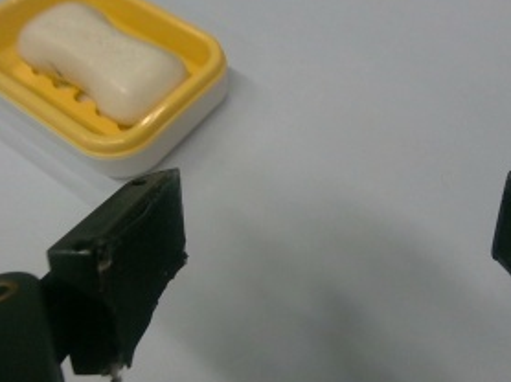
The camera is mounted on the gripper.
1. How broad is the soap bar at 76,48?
Around 3.8 cm across.
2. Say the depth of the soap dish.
The camera is 18.7 cm from the soap dish.
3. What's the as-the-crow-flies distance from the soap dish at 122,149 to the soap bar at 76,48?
About 6.4 cm apart.
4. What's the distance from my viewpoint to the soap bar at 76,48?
Roughly 20.4 cm.
